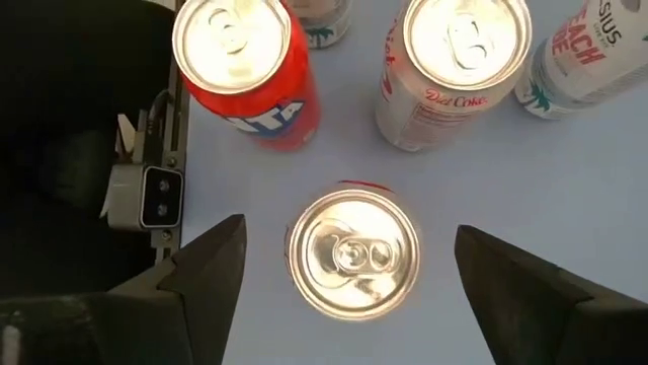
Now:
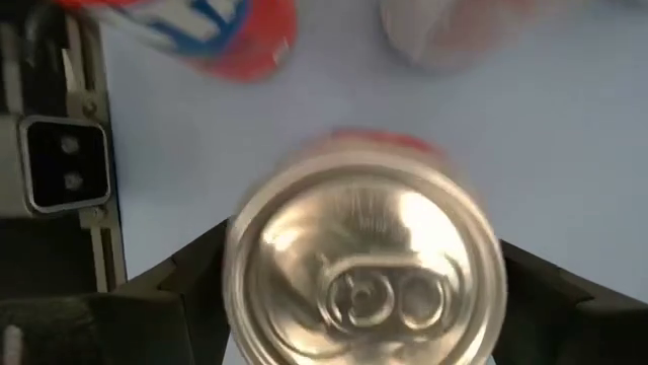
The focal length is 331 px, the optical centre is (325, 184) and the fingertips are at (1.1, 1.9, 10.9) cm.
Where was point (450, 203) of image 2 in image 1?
[395, 213]
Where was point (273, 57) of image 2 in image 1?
[303, 138]
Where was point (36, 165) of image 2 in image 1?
[147, 196]
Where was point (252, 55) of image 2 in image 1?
[293, 137]
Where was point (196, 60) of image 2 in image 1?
[263, 139]
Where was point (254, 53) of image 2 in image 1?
[294, 136]
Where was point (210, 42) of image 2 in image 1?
[275, 131]
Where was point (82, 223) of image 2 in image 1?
[152, 243]
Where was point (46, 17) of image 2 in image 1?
[159, 105]
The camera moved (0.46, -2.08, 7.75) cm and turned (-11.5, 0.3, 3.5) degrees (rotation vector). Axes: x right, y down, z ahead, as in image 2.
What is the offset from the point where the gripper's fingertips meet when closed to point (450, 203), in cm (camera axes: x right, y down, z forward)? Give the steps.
Same point in image 1: (395, 213)
Lens distortion: small
Without the rotation = (395, 213) rotated by (11.5, -0.3, -3.5) degrees = (393, 142)
Shift in y = 142 - 203 = -61 px
Pixels from centre = 142 - 184 = -42 px
Depth = (focal length × move down - pixels from centre × move ahead) / shift = (331 × (-2.08) - (-42) × 7.75) / (-61) = (-688.48 - (-325.5)) / (-61) = -362.98 / (-61) = 6.0 cm
Right of the camera = (x - centre x) × depth / focal length = (450 - 325) × 6.0 / 331 = 2.3 cm
Down from the camera = (y - centre y) × depth / focal length = (203 - 184) × 6.0 / 331 = 0.3 cm
From the fingertips = (right, down, depth) - fingertips = (2.3, 0.3, 6.0) - (1.1, 1.9, 10.9) = (1.2, -1.6, -4.9) cm
Between the fingers? no
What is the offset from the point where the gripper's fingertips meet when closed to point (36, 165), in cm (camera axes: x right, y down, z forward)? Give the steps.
Same point in image 1: (147, 196)
Lens distortion: small
Without the rotation = (147, 196) rotated by (11.5, -0.3, -3.5) degrees = (142, 140)
Shift in x = 142 - 36 = 106 px
Pixels from centre = 142 - 325 = -183 px
Depth = (focal length × move right - pixels from centre × move ahead) / shift = (331 × 0.46 - (-183) × 7.75) / 106 = (152.26 - (-1418.25)) / 106 = 1570.51 / 106 = 14.8 cm
Right of the camera ≈ -13.1 cm
Down from the camera ≈ -0.9 cm
From the fingertips = (right, down, depth) - fingertips = (-13.1, -0.9, 14.8) - (1.1, 1.9, 10.9) = (-14.2, -2.8, 3.9) cm
Between the fingers? no
